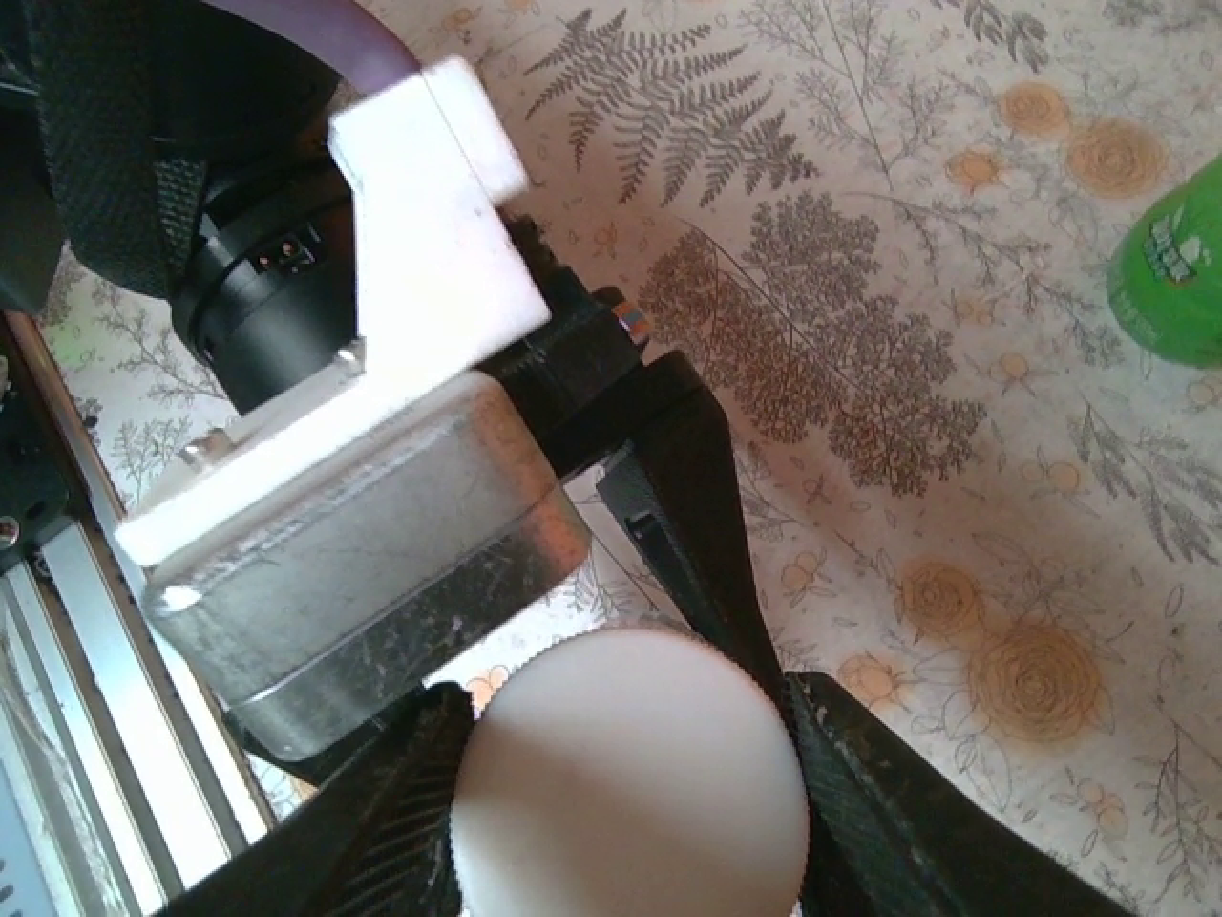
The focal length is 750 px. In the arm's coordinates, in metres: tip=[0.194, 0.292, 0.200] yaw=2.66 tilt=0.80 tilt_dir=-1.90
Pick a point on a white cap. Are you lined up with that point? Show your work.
White cap: at (629, 784)
Spot straight below the gripper: (629, 714)
Gap right in the image ≈ 0.002 m
Gap up in the image ≈ -0.008 m
Image right, in the arm's axes = (cos(yaw), sin(yaw)) = (cos(2.66), sin(2.66)) = (-0.886, 0.463)
Image up, in the arm's axes = (-sin(yaw), cos(yaw)) = (-0.463, -0.886)
Move = gap right · image right + gap up · image up = 0.002 · (-0.886, 0.463) + (-0.008) · (-0.463, -0.886) = (0.002, 0.008) m
Target = tip + move = (0.194, 0.292) + (0.002, 0.008) = (0.196, 0.300) m
Length of the move = √(0.002² + 0.008²) = 0.008 m
Lined up (within 0.02 m)? 0.008 < 0.02, so yes
